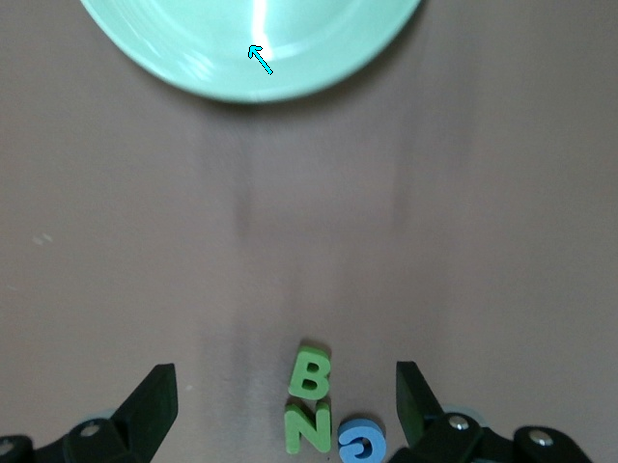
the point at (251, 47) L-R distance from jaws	Left by 2.2 cm
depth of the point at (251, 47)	21.1 cm
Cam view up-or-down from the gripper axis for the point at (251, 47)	Up
